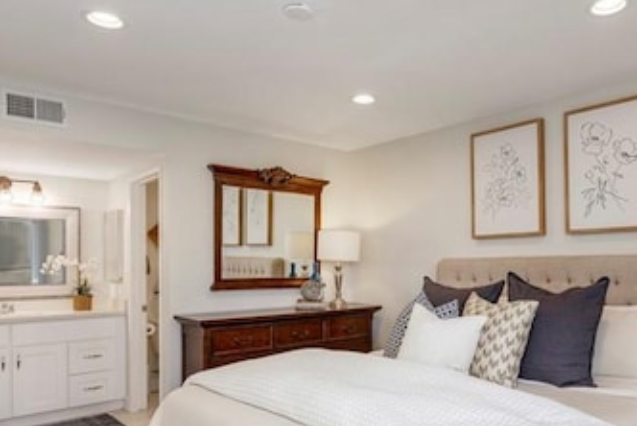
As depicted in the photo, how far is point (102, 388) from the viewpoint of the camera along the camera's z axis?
478 cm

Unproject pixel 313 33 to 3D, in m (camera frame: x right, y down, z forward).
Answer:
(0.00, -0.86, 2.70)

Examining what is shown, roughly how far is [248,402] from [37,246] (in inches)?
148

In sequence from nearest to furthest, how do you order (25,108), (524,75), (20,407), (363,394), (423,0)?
(363,394) < (423,0) < (524,75) < (25,108) < (20,407)

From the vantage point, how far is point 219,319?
3.83 m

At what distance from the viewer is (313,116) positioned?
4.14 metres

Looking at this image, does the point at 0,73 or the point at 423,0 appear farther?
the point at 0,73

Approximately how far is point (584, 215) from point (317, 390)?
218 centimetres

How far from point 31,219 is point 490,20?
4426 mm

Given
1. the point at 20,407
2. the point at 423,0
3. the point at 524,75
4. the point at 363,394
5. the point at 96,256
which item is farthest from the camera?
the point at 96,256

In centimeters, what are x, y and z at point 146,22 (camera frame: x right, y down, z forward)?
(-76, -87, 269)

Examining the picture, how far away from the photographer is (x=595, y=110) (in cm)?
320

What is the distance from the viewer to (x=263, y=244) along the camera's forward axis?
4649 millimetres

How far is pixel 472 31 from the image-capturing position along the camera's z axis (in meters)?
2.59

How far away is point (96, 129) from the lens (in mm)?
3931

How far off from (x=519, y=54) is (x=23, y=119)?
2.99 m

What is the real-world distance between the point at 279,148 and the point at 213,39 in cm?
202

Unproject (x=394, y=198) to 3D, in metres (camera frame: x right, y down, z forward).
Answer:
(0.70, -0.12, 4.74)

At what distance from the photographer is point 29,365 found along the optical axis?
447 centimetres

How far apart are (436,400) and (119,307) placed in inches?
153

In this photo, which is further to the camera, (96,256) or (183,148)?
(96,256)

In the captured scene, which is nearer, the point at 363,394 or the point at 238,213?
the point at 363,394

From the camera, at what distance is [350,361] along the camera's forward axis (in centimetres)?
249
